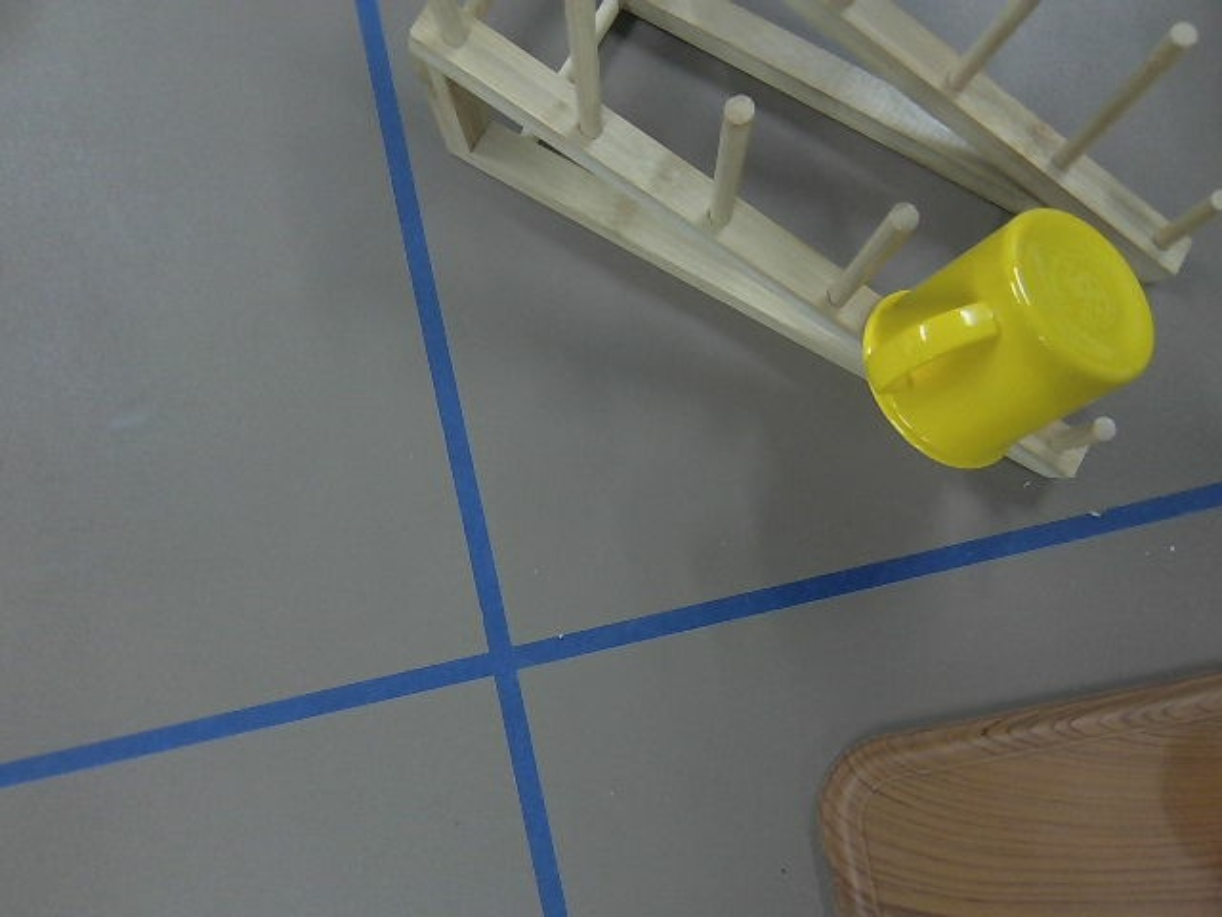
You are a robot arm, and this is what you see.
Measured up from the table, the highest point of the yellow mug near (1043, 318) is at 118 mm.
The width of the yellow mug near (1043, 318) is 63 mm.
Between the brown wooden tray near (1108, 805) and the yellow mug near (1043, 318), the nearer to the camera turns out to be the yellow mug.
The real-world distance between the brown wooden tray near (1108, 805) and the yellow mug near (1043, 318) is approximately 212 mm.
